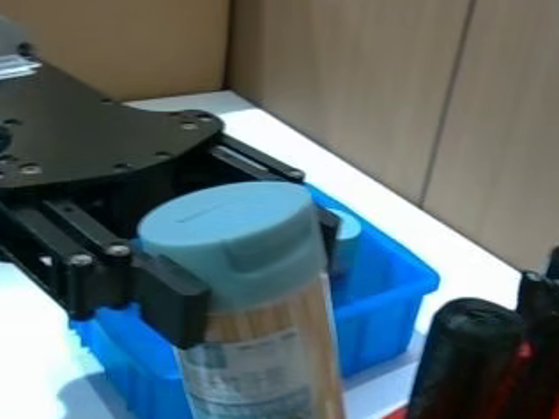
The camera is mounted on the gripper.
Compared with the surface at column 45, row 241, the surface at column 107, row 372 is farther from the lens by 29.0 centimetres.
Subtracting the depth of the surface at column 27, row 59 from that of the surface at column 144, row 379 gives 13.4 centimetres.
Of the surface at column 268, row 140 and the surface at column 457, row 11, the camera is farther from the surface at column 268, row 140.
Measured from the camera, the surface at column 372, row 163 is 81.6 centimetres away.
